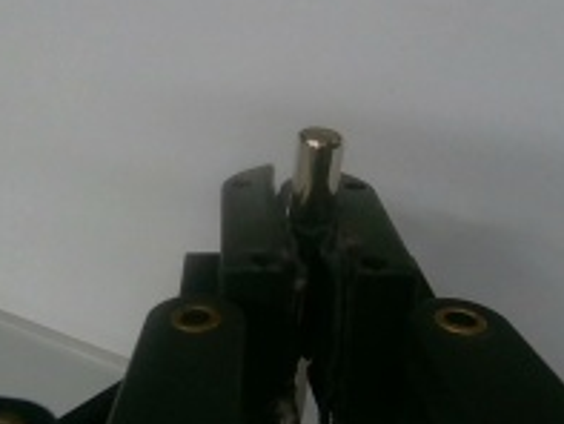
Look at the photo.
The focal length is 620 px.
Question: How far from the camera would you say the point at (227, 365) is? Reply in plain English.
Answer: In camera coordinates, the point at (227, 365) has a depth of 6.6 centimeters.

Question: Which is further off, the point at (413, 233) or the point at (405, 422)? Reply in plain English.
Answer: Looking at the point at (413, 233) and the point at (405, 422), the one further back is the point at (413, 233).

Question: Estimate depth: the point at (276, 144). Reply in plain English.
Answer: The camera's distance to the point at (276, 144) comes out to 15.6 centimeters.

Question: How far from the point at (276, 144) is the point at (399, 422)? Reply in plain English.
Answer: As the crow flies, the point at (399, 422) to the point at (276, 144) is 8.9 centimeters.

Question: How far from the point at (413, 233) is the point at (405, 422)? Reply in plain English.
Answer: From the point at (405, 422) to the point at (413, 233) it is 6.7 centimeters.

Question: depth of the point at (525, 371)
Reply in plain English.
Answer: The point at (525, 371) sits 6.6 centimeters from the camera.

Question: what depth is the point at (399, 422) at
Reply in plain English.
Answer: The image puts the point at (399, 422) at a depth of 8.0 centimeters.

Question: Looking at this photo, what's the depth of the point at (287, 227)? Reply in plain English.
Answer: The depth of the point at (287, 227) is 8.9 centimeters.

